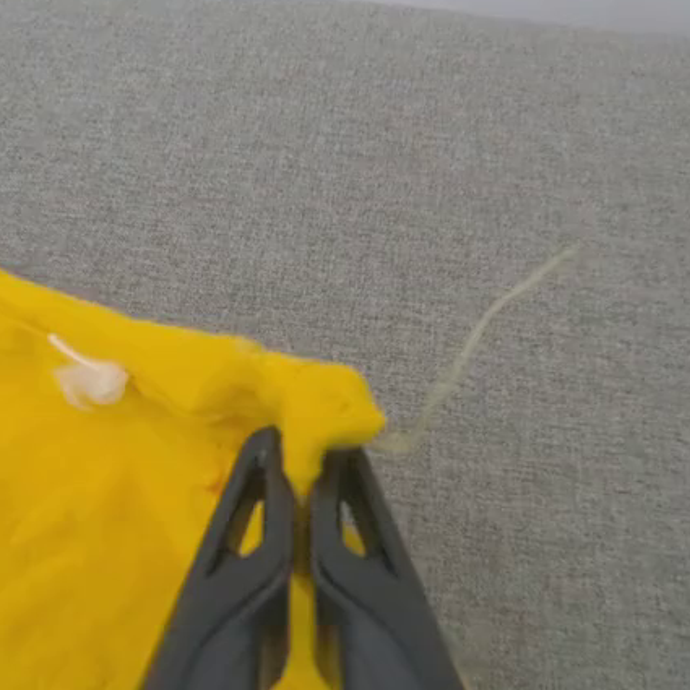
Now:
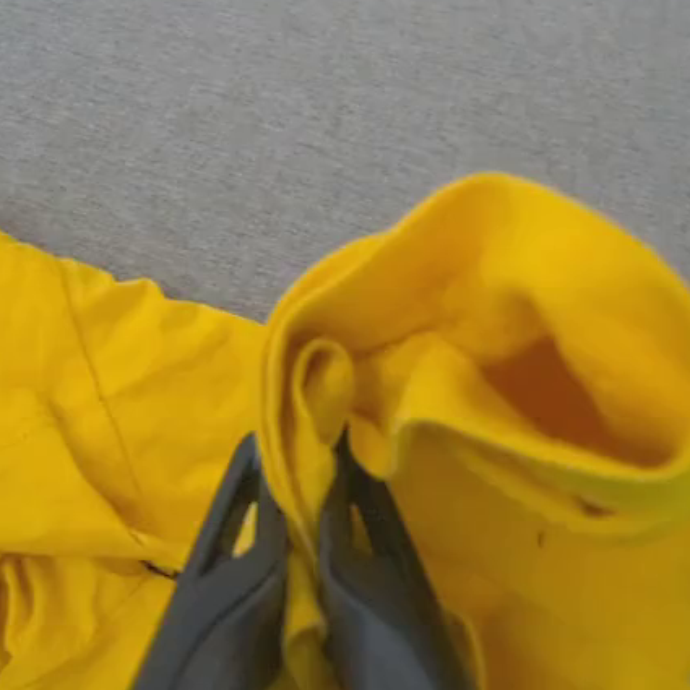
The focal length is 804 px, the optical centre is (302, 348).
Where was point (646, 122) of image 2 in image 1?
[186, 208]
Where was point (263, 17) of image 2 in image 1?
out of view
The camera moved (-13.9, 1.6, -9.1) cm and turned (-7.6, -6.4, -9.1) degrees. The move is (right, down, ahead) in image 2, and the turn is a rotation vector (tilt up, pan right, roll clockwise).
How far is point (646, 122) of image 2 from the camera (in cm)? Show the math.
Match in image 1: (186, 208)
Lens distortion: small
Corrected for the turn = (186, 208) rotated by (7.6, 6.4, 9.1) degrees = (307, 87)
Parallax in x = 307 − 646 = -339 px
Pixels from centre = 307 − 302 = 5 px
Depth = (focal length × move right − pixels from centre × move ahead) ÷ parallax = (804 × (-13.9) − 5 × (-9.1)) ÷ (-339) = (-11175.6 − (-45.5)) ÷ (-339) = -11130.1 ÷ (-339) = 32.8 cm
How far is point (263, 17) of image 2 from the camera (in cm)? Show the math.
Match in image 1: out of view, so can't triangulate
Depth ≈ 35.9 cm
